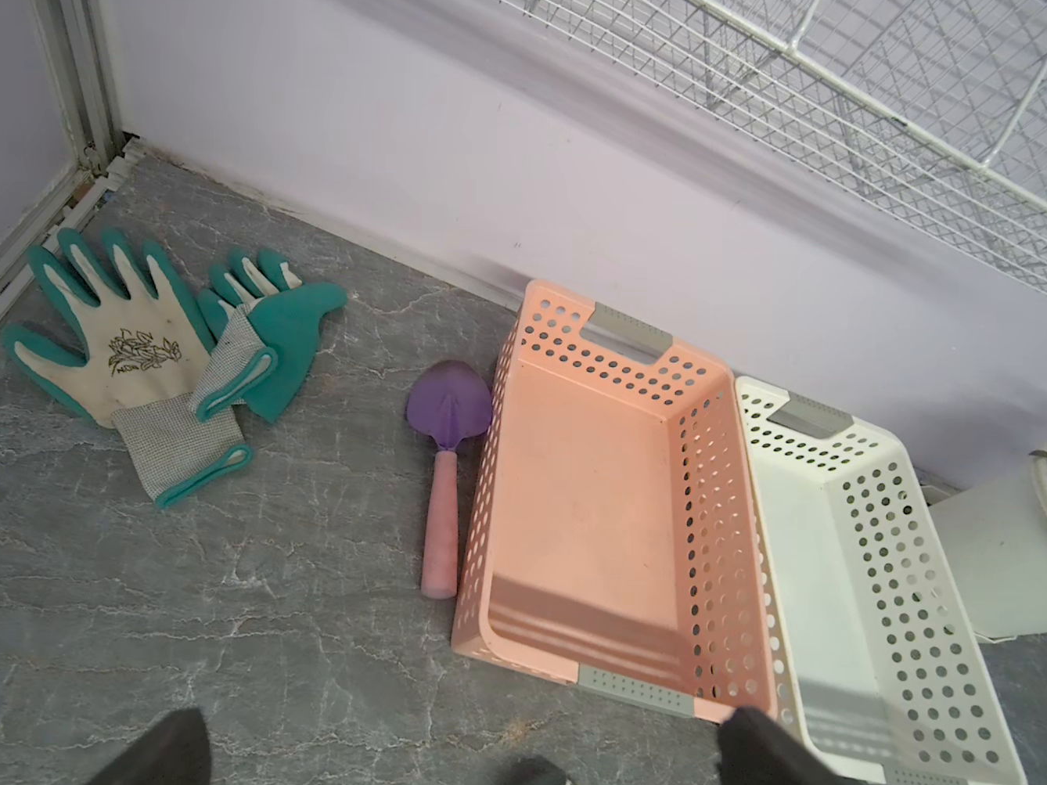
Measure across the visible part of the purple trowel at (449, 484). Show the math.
Real size: about 19.5 cm
Edges: (449, 360), (449, 597)
Size in the image = 597 - 360 = 237 px
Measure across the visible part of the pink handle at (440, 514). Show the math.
Real size: about 10.4 cm
Edges: (439, 599), (441, 451)
Size in the image = sqrt((441 - 439)^2 + (599 - 451)^2) = 148 px
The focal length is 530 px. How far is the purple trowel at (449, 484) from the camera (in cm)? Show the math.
Depth = focal length * real size / size in the image = 530 * 19.5 / 237 = 43.6 cm
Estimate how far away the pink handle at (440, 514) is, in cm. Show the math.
Depth = focal length * real size / size in the image = 530 * 10.4 / 148 = 37.2 cm
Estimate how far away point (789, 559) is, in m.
0.52
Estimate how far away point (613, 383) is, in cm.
51.9
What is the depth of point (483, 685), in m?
0.37
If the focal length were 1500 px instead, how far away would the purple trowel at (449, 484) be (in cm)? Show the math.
Depth = focal length * real size / size in the image = 1500 * 19.5 / 237 = 123.4 cm
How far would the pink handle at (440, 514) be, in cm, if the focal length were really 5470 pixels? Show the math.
Depth = focal length * real size / size in the image = 5470 * 10.4 / 148 = 384.4 cm
